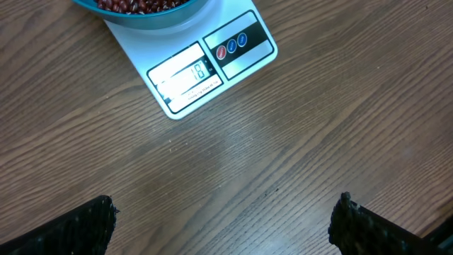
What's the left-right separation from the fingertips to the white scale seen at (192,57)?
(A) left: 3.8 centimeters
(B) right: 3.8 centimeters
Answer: A
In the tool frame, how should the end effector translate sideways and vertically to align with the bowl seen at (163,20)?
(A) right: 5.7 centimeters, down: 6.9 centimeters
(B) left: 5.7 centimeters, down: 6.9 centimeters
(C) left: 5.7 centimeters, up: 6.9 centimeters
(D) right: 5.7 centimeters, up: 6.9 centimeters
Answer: C
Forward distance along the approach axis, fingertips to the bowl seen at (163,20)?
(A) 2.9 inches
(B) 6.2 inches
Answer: B
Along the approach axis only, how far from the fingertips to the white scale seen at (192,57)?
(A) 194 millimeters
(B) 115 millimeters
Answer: A
